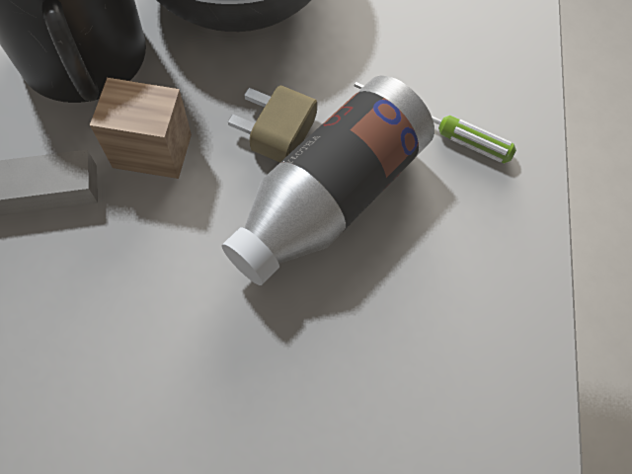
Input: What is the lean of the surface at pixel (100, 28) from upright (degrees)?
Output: 1
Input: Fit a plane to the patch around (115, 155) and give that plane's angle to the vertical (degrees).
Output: 0
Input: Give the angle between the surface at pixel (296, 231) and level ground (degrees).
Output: 46
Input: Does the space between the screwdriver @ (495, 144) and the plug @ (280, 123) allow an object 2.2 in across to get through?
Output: no
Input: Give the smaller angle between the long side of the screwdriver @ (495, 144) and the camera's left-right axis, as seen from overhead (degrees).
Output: 28
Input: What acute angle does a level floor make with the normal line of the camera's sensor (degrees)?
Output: 66
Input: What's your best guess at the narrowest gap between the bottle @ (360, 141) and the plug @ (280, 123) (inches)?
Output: 0.3
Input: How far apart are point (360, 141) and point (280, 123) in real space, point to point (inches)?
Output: 2.3
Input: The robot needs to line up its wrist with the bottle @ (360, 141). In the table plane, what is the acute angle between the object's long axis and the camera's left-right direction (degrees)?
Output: 48
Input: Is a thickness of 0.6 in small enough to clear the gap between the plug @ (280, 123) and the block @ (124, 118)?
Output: yes
